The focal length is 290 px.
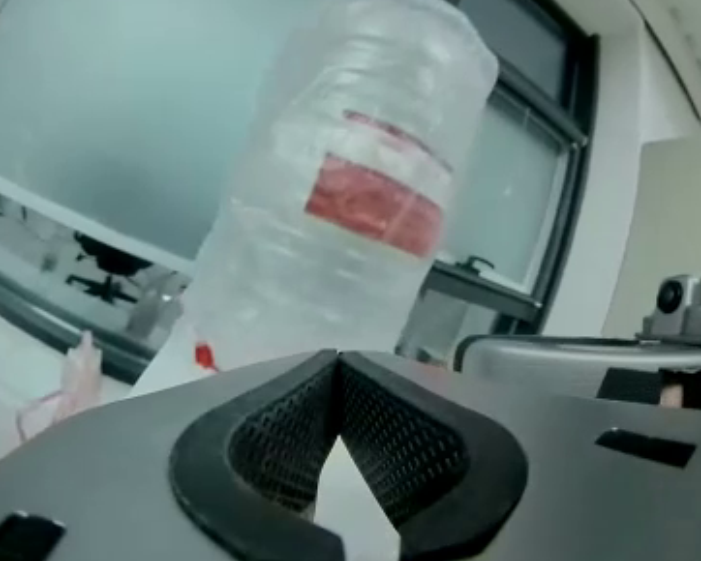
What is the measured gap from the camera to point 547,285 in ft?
3.730

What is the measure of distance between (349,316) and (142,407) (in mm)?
214

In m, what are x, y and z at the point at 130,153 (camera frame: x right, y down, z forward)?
(-0.660, -0.348, 0.680)

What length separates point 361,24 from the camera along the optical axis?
19.7 cm

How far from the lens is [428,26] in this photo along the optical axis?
0.206 meters

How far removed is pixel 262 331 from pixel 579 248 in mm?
1308

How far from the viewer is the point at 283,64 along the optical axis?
237 mm

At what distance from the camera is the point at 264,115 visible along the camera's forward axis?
0.785 feet

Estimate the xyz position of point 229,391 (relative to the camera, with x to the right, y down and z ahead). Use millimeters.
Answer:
(-35, 34, 83)

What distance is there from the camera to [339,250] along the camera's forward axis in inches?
9.69

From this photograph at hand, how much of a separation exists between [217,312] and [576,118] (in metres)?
1.652

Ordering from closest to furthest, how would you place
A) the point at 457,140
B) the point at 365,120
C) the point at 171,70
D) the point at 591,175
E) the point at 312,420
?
1. the point at 312,420
2. the point at 365,120
3. the point at 457,140
4. the point at 171,70
5. the point at 591,175

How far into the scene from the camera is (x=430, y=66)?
0.718ft

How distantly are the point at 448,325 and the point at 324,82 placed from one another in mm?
1320

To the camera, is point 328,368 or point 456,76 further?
point 456,76

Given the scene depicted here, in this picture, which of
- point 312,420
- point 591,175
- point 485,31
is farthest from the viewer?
point 591,175

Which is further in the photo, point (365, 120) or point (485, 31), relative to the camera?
point (485, 31)

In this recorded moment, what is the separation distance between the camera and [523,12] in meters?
0.923

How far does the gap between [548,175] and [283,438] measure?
4.740 feet

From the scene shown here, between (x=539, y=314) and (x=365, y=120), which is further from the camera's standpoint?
(x=539, y=314)

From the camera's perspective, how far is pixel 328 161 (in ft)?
0.742

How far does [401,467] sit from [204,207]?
87.3cm

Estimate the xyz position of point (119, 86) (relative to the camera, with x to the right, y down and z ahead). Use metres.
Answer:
(-0.715, -0.557, 0.606)
